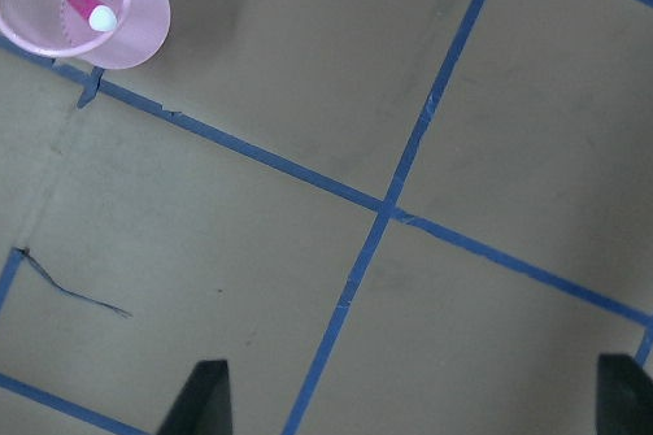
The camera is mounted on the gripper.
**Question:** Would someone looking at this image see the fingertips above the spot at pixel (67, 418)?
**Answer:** Yes.

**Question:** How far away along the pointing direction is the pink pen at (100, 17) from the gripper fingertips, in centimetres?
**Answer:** 20.0 cm.

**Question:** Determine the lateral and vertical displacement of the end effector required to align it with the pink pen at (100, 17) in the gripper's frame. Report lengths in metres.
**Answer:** Go 0.164 m left and 0.114 m up.

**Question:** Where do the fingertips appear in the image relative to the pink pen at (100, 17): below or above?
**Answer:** The fingertips appear below the pink pen at (100, 17) in the image.

